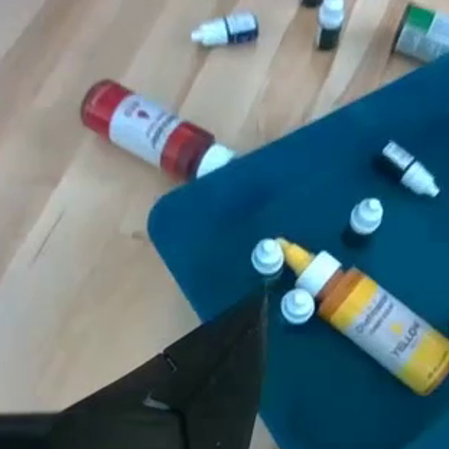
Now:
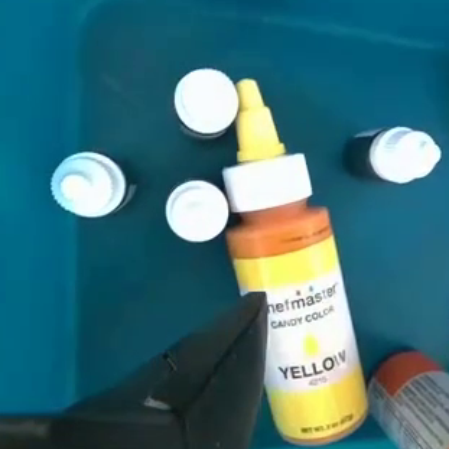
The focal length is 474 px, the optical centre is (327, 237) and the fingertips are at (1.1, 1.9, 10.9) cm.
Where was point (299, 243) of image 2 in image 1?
[351, 286]
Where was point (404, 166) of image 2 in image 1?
[370, 220]
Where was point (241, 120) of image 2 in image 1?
[286, 256]
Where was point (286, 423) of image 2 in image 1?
[414, 382]
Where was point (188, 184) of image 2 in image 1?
[285, 295]
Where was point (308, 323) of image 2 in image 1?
[385, 320]
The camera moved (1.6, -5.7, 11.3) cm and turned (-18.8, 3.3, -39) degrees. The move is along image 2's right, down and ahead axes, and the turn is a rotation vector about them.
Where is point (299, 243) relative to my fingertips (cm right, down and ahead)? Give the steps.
Same point in image 1: (351, 286)
Lens distortion: small
Without the rotation = (351, 286) rotated by (18.8, -3.3, 39) degrees = (341, 136)
Disparity in y = 136 - 243 = -107 px
Pixels from centre = 136 - 237 = -101 px
Depth = (focal length * move down - pixels from centre * move ahead) / disparity = (474 * (-5.7) - (-101) * 11.3) / (-107) = (-2701.8 - (-1141.3)) / (-107) = -1560.5 / (-107) = 14.6 cm
Right of the camera = (x - centre x) * depth / focal length = (299 - 327) * 14.6 / 474 = -0.9 cm
Down from the camera = (y - centre y) * depth / focal length = (243 - 237) * 14.6 / 474 = 0.2 cm
Offset = (right, down, depth) - fingertips = (-0.9, 0.2, 14.6) - (1.1, 1.9, 10.9) = (-2.0, -1.7, 3.7) cm
Between the fingers? no
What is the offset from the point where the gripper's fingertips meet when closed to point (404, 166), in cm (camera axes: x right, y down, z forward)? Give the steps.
Same point in image 1: (370, 220)
Lens distortion: small
Without the rotation = (370, 220) rotated by (18.8, -3.3, 39) degrees = (400, 94)
Disparity in y = 94 - 166 = -72 px
Pixels from centre = 94 - 237 = -143 px
Depth = (focal length * move down - pixels from centre * move ahead) / disparity = (474 * (-5.7) - (-143) * 11.3) / (-72) = (-2701.8 - (-1615.9)) / (-72) = -1085.9 / (-72) = 15.1 cm
Right of the camera = (x - centre x) * depth / focal length = (404 - 327) * 15.1 / 474 = 2.5 cm
Down from the camera = (y - centre y) * depth / focal length = (166 - 237) * 15.1 / 474 = -2.3 cm
Offset = (right, down, depth) - fingertips = (2.5, -2.3, 15.1) - (1.1, 1.9, 10.9) = (1.4, -4.2, 4.2) cm
Between the fingers? no
